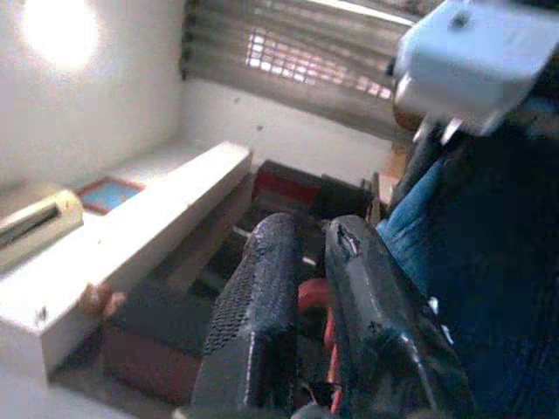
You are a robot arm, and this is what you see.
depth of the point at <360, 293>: 6.9 centimetres
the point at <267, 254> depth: 7.1 centimetres
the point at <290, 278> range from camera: 6.8 centimetres
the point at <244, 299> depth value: 6.3 centimetres
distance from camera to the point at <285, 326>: 6.0 centimetres
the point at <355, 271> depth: 7.3 centimetres
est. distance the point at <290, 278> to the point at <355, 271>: 1.4 centimetres
